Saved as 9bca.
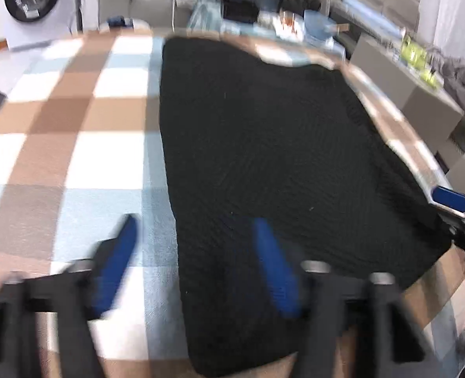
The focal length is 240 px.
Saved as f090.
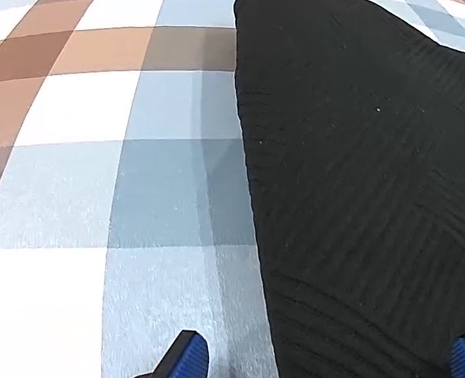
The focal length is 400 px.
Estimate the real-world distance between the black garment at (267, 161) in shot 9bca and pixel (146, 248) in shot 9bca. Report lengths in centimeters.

approximately 12 centimeters

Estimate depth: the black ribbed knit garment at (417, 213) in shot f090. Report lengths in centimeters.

approximately 17 centimeters

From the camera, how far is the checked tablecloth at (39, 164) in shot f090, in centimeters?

approximately 21 centimeters

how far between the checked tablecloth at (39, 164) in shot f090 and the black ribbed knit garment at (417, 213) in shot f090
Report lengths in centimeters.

approximately 20 centimeters

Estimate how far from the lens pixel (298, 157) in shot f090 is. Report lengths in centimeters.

approximately 18 centimeters

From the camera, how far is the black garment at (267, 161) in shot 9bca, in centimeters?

approximately 20 centimeters

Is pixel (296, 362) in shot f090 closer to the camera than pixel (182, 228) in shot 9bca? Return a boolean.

true

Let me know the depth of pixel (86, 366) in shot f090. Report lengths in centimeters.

approximately 14 centimeters

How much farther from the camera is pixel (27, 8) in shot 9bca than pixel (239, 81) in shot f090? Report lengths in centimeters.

82 centimeters

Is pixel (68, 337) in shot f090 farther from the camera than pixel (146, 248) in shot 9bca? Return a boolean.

false

